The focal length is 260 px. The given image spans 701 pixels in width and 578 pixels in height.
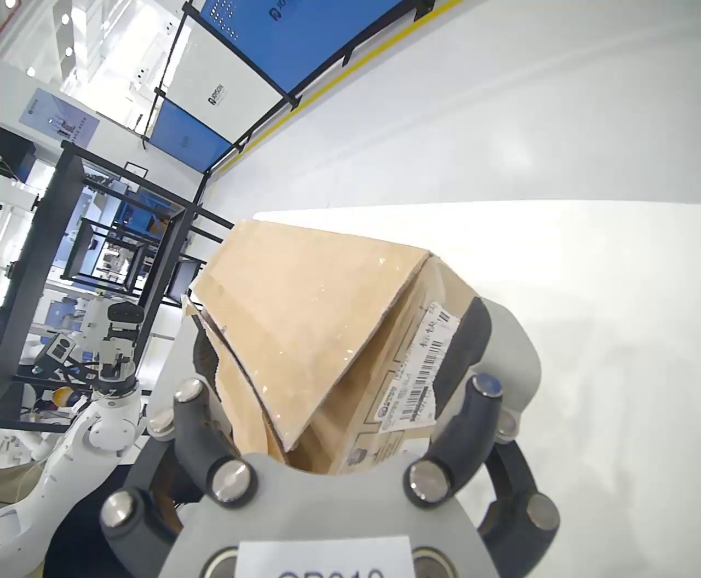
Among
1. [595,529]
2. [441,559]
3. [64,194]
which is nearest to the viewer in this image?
[441,559]

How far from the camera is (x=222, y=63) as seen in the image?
2.237m

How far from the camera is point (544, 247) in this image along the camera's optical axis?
23.3cm

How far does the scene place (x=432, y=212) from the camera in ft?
1.080

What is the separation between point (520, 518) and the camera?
0.062 metres

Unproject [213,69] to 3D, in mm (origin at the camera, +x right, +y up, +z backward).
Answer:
(-1225, 1985, -2309)

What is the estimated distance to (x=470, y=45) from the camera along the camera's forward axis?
4.044 feet

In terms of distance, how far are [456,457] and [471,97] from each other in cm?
147.1

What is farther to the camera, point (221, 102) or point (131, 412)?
point (221, 102)

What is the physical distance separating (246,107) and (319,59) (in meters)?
1.006

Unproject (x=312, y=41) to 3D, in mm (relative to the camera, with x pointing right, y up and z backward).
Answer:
(-262, 1863, -1919)

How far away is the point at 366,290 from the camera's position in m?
0.144

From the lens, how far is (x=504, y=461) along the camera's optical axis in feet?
0.248

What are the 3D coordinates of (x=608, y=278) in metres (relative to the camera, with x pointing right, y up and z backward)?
(0.203, 0.006, -0.195)

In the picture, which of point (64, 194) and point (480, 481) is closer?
point (480, 481)

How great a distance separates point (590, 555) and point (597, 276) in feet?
0.649

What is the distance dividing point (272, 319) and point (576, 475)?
0.790 feet

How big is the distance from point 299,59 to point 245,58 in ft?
1.596

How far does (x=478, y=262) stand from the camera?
27.2 centimetres

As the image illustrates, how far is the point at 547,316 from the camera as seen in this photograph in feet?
0.716

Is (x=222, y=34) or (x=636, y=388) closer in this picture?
(x=636, y=388)

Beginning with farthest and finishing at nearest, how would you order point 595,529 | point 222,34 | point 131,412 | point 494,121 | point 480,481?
point 222,34 > point 494,121 > point 131,412 > point 480,481 > point 595,529

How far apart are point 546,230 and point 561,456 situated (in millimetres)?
183
